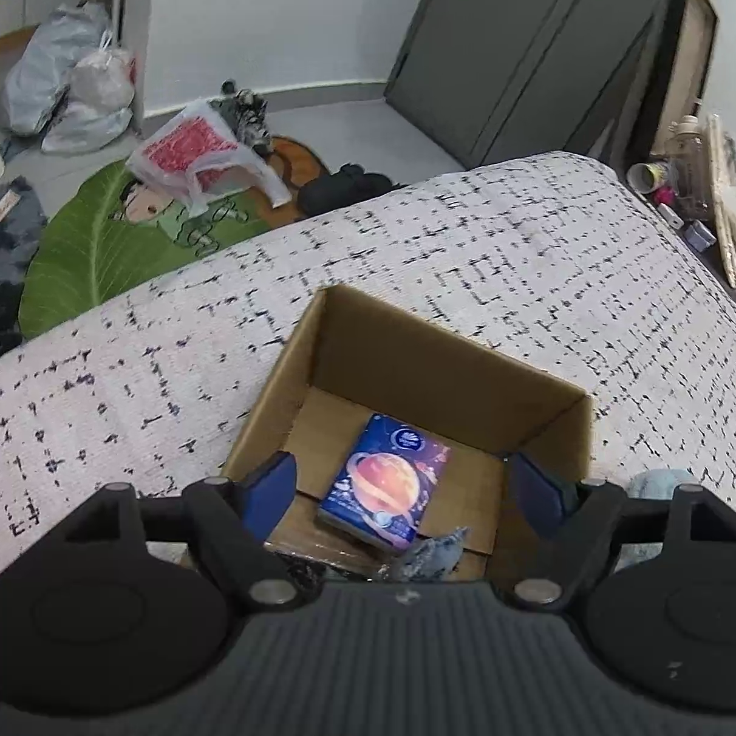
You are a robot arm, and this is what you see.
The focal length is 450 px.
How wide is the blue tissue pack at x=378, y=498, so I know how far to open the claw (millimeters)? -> The blue tissue pack at x=378, y=498: about 50 millimeters.
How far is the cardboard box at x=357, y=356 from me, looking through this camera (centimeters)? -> Looks like 25.7 centimeters.
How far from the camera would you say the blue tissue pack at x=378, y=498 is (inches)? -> Somewhere near 9.1 inches.
